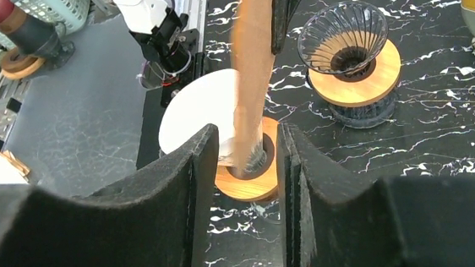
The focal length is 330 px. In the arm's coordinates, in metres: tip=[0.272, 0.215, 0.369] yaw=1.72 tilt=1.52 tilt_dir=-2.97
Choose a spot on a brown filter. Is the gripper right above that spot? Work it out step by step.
Brown filter: at (252, 57)
Going straight down, the gripper lands at: (336, 261)
Offset right in the image ≈ 0.003 m
Offset up in the image ≈ 0.039 m
Image right, in the arm's axes = (cos(yaw), sin(yaw)) = (cos(1.72), sin(1.72)) = (-0.149, 0.989)
Image up, in the arm's axes = (-sin(yaw), cos(yaw)) = (-0.989, -0.149)
Move = offset right * image right + offset up * image up = 0.003 * (-0.149, 0.989) + 0.039 * (-0.989, -0.149) = (-0.039, -0.003) m
Target = tip + move = (0.272, 0.215) + (-0.039, -0.003) = (0.233, 0.212) m
Distance to move = sqrt((-0.039)^2 + (-0.003)^2) = 0.039 m
Lined up (within 0.02 m)? 0.039 >= 0.02, so no
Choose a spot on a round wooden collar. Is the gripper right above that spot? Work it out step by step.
Round wooden collar: at (363, 92)
Going straight down, the gripper lands at: (336, 261)
Offset right in the image ≈ 0.069 m
Offset up in the image ≈ 0.170 m
Image right, in the arm's axes = (cos(yaw), sin(yaw)) = (cos(1.72), sin(1.72)) = (-0.149, 0.989)
Image up, in the arm's axes = (-sin(yaw), cos(yaw)) = (-0.989, -0.149)
Move = offset right * image right + offset up * image up = 0.069 * (-0.149, 0.989) + 0.170 * (-0.989, -0.149) = (-0.178, 0.043) m
Target = tip + move = (0.272, 0.215) + (-0.178, 0.043) = (0.094, 0.258) m
Distance to move = sqrt((-0.178)^2 + 0.043^2) = 0.183 m
Lined up (within 0.02 m)? 0.183 >= 0.02, so no
